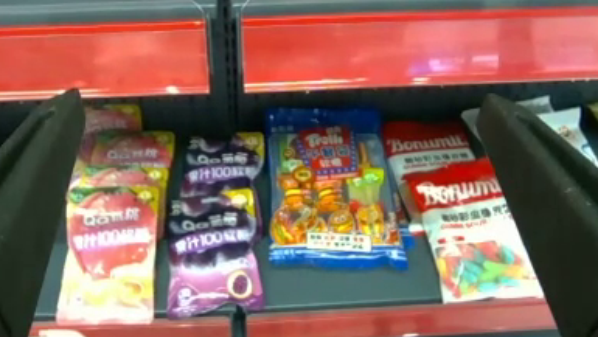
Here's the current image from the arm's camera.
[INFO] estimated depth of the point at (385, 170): 68.0 cm
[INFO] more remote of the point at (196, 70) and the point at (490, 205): the point at (490, 205)
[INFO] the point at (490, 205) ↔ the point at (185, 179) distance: 38.1 cm
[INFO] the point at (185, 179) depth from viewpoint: 65.4 cm
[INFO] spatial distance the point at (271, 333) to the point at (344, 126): 28.3 cm
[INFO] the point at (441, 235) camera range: 62.7 cm
